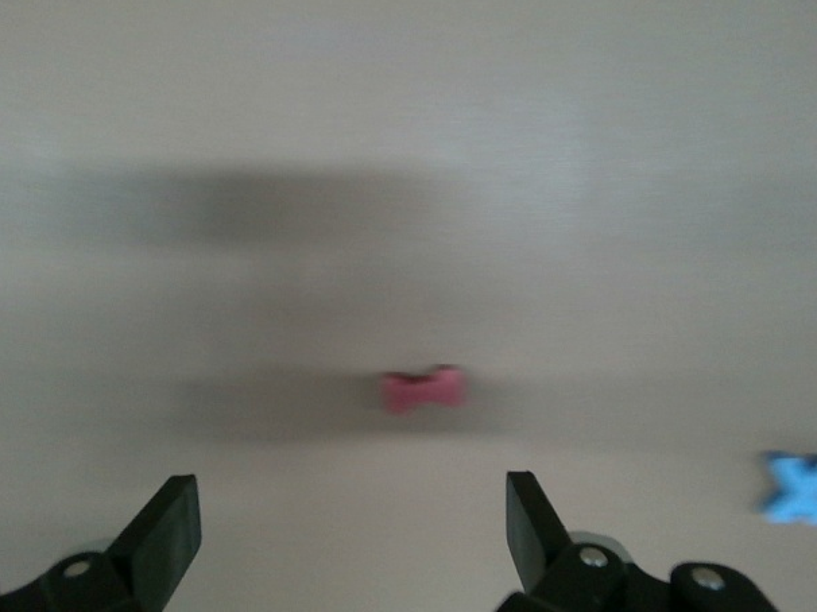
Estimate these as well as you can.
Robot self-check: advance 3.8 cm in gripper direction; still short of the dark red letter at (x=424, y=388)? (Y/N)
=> Y
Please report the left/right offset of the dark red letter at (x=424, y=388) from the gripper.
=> I'd say 2.7 cm to the right.
